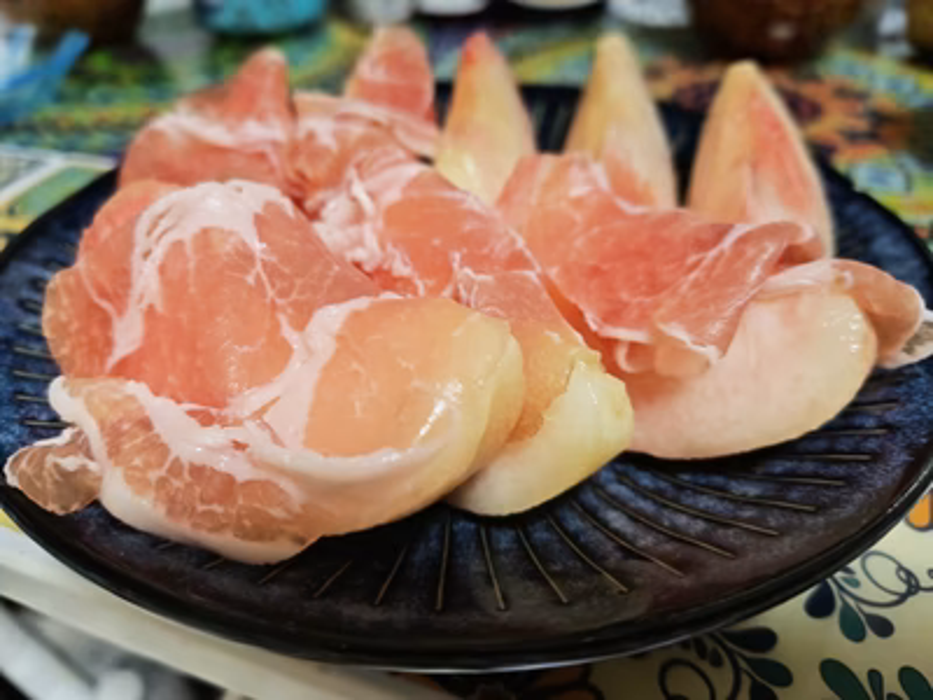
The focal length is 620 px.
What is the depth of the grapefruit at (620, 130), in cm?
21.4
